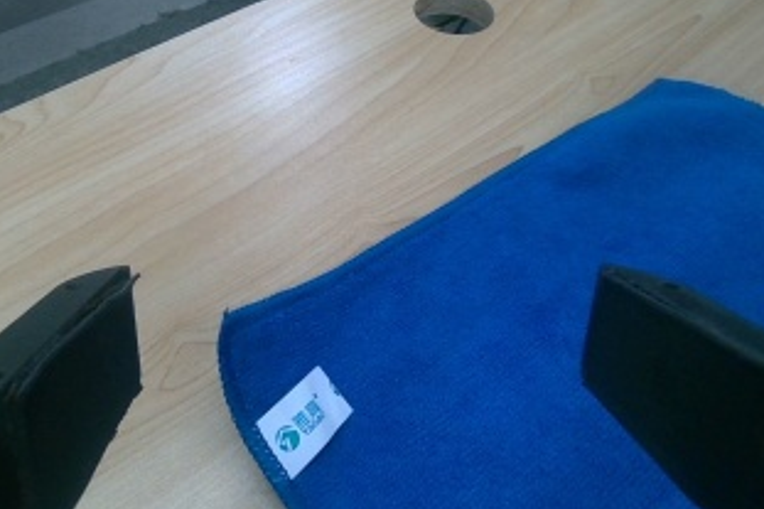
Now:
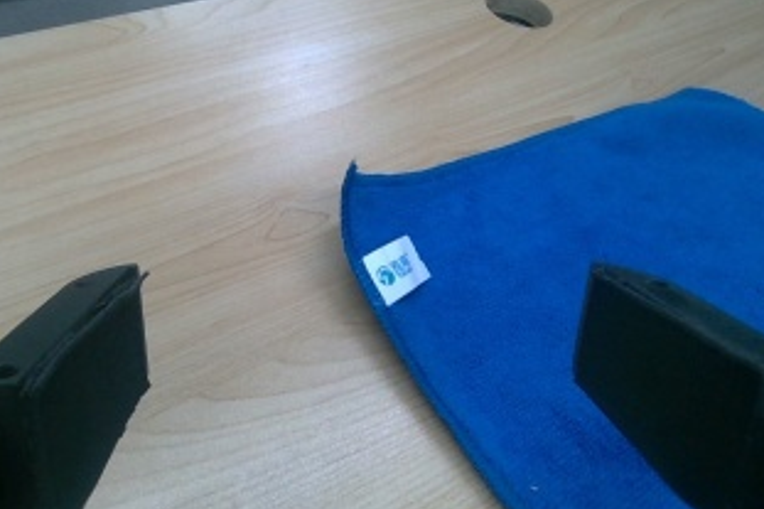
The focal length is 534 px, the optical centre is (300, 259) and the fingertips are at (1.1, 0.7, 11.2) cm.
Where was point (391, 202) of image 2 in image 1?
[298, 324]
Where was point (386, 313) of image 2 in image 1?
[291, 489]
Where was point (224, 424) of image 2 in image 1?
out of view
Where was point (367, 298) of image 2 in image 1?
[266, 475]
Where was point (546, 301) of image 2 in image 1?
[494, 420]
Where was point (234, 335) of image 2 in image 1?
out of view
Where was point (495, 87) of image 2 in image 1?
[428, 124]
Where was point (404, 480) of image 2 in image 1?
out of view
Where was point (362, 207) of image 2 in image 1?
[255, 349]
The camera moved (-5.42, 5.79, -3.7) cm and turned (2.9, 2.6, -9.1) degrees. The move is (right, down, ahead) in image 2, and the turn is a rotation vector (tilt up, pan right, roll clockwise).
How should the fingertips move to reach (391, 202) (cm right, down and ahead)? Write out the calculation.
Same point in image 1: (298, 324)
Lens distortion: small
Corrected for the turn = (298, 324) rotated by (-2.9, -2.6, 9.1) degrees = (261, 349)
Shift in y = 349 - 202 = 147 px
Pixels from centre = 349 - 259 = 90 px
Depth = (focal length * move down - pixels from centre * move ahead) / shift = (534 * 5.79 - 90 * (-3.7)) / 147 = (3091.86 - (-333)) / 147 = 3424.86 / 147 = 23.3 cm
Right of the camera = (x - centre x) * depth / focal length = (391 - 300) * 23.3 / 534 = 4.0 cm
Down from the camera = (y - centre y) * depth / focal length = (202 - 259) * 23.3 / 534 = -2.5 cm
Offset = (right, down, depth) - fingertips = (4.0, -2.5, 23.3) - (1.1, 0.7, 11.2) = (2.9, -3.2, 12.1) cm
Between the fingers? no
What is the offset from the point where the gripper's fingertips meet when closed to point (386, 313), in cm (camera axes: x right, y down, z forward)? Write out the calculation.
Same point in image 1: (291, 489)
Lens distortion: small
Corrected for the turn = (291, 489) rotated by (-2.9, -2.6, 9.1) degrees = (227, 516)
Shift in y = 516 - 313 = 203 px
Pixels from centre = 516 - 259 = 257 px
Depth = (focal length * move down - pixels from centre * move ahead) / shift = (534 * 5.79 - 257 * (-3.7)) / 203 = (3091.86 - (-950.9)) / 203 = 4042.76 / 203 = 19.9 cm
Right of the camera = (x - centre x) * depth / focal length = (386 - 300) * 19.9 / 534 = 3.2 cm
Down from the camera = (y - centre y) * depth / focal length = (313 - 259) * 19.9 / 534 = 2.0 cm
Offset = (right, down, depth) - fingertips = (3.2, 2.0, 19.9) - (1.1, 0.7, 11.2) = (2.1, 1.3, 8.7) cm
Between the fingers? no
